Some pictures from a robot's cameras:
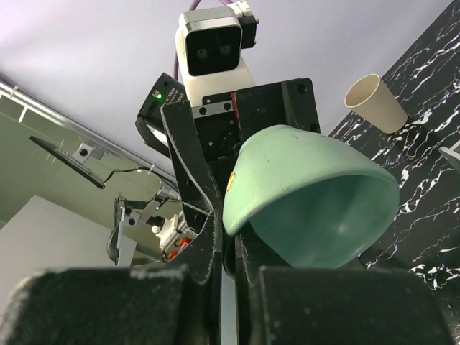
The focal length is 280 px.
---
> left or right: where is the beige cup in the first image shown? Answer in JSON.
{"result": "right"}
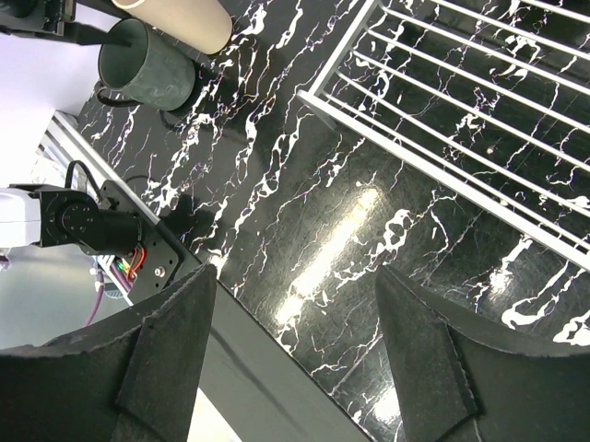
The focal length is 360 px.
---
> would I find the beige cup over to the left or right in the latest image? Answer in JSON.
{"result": "left"}
